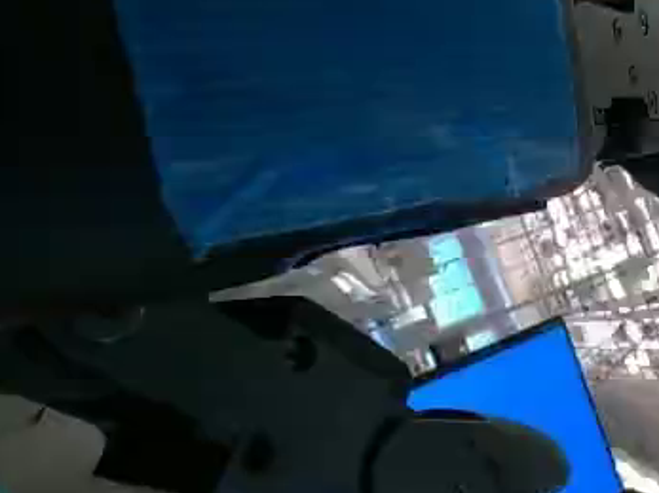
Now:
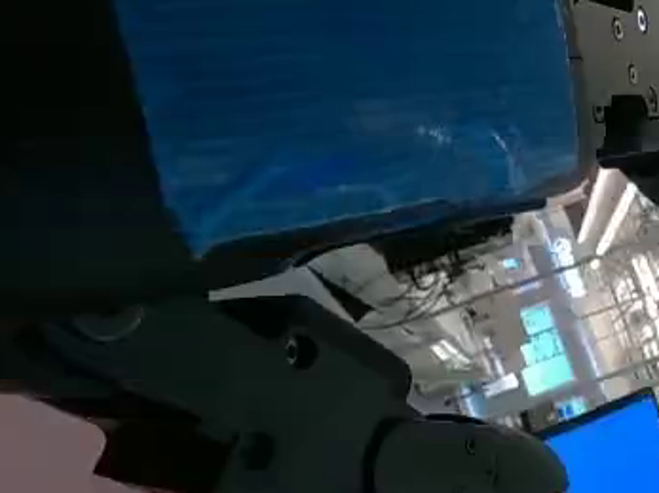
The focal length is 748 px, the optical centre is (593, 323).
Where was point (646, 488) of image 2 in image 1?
[558, 418]
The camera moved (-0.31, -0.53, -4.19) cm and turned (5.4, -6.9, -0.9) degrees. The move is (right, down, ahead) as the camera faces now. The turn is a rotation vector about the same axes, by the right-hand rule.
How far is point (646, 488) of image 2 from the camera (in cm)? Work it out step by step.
Same point in image 1: (558, 418)
Lens distortion: small
Without the rotation = (558, 418) rotated by (-5.4, 6.9, 0.9) degrees = (646, 491)
Parallax in y = 491 - 488 = 3 px, too small to triangulate
Depth ≈ 156.0 cm
